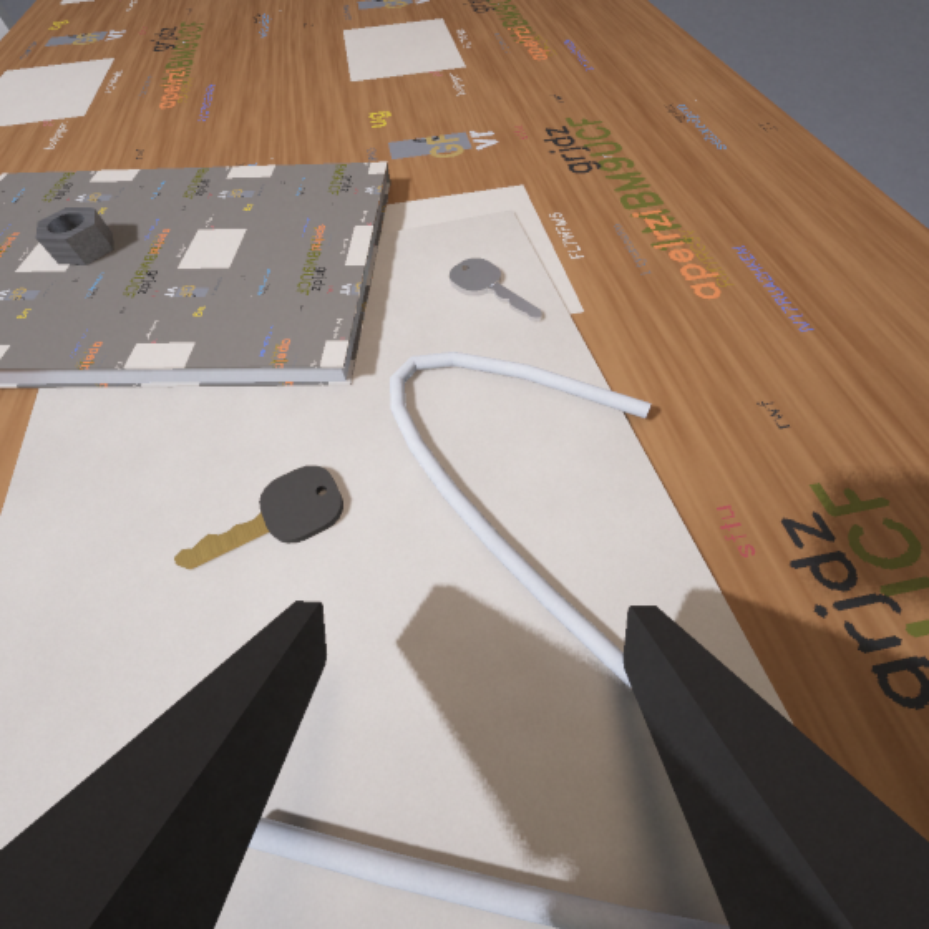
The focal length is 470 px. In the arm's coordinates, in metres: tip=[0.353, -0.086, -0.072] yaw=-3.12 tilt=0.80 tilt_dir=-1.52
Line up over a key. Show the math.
Key: at (277, 516)
Where the gripper would land if it went straight down: (476, 652)
Gap right in the picture ≈ -0.068 m
Gap up in the picture ≈ 0.041 m
Picture right, in the arm's axes = (cos(yaw), sin(yaw)) = (cos(-3.12), sin(-3.12)) = (-1.000, -0.022)
Picture up, in the arm's axes = (-sin(yaw), cos(yaw)) = (0.022, -1.000)
Move = gap right × picture right + gap up × picture up = -0.068 × (-1.000, -0.022) + 0.041 × (0.022, -1.000) = (0.069, -0.040) m
Target = tip + move = (0.353, -0.086) + (0.069, -0.040) = (0.422, -0.126) m
Distance to move = √(0.069² + (-0.040)²) = 0.080 m
Lined up already (within 0.02 m)? 0.080 ≥ 0.02, so no
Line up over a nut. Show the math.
Nut: at (77, 241)
Where the gripper would land if it went straight down: (476, 652)
Gap right in the picture ≈ -0.186 m
Gap up in the picture ≈ 0.173 m
Picture right, in the arm's axes = (cos(yaw), sin(yaw)) = (cos(-3.12), sin(-3.12)) = (-1.000, -0.022)
Picture up, in the arm's axes = (-sin(yaw), cos(yaw)) = (0.022, -1.000)
Move = gap right × picture right + gap up × picture up = -0.186 × (-1.000, -0.022) + 0.173 × (0.022, -1.000) = (0.190, -0.169) m
Target = tip + move = (0.353, -0.086) + (0.190, -0.169) = (0.543, -0.255) m
Distance to move = √(0.190² + (-0.169)²) = 0.254 m
Lined up already (within 0.02 m)? 0.254 ≥ 0.02, so no
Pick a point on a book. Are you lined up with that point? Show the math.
Book: at (193, 276)
Where the gripper would land if it went straight down: (476, 652)
Gap right in the picture ≈ -0.133 m
Gap up in the picture ≈ 0.161 m
Picture right, in the arm's axes = (cos(yaw), sin(yaw)) = (cos(-3.12), sin(-3.12)) = (-1.000, -0.022)
Picture up, in the arm's axes = (-sin(yaw), cos(yaw)) = (0.022, -1.000)
Move = gap right × picture right + gap up × picture up = -0.133 × (-1.000, -0.022) + 0.161 × (0.022, -1.000) = (0.137, -0.158) m
Target = tip + move = (0.353, -0.086) + (0.137, -0.158) = (0.490, -0.244) m
Distance to move = √(0.137² + (-0.158)²) = 0.209 m
Lined up (within 0.02 m)? 0.209 ≥ 0.02, so no
